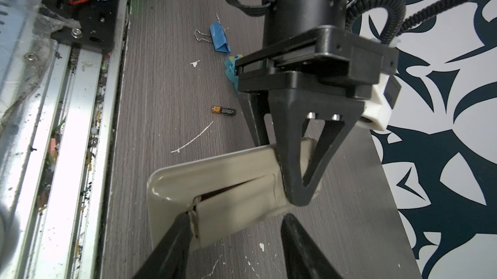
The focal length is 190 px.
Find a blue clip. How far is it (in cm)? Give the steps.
Pixel: (217, 30)
Endpoints: (214, 23), (223, 52)
Size in pixels = √((223 − 214)² + (52 − 23)²) = 30 px
Physical size ≈ 5.5 cm
Depth = focal length × physical size ÷ size in pixels = 190 × 5.5 ÷ 30 = 34.8 cm
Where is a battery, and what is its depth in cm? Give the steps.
Pixel: (217, 110)
Endpoints: (211, 108), (236, 113)
Size in pixels = √((236 − 211)² + (113 − 108)²) = 25 px
Physical size ≈ 4.4 cm
Depth = focal length × physical size ÷ size in pixels = 190 × 4.4 ÷ 25 = 33.4 cm
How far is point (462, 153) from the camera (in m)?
0.489
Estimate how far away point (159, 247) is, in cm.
7.1
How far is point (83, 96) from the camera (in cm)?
21.6
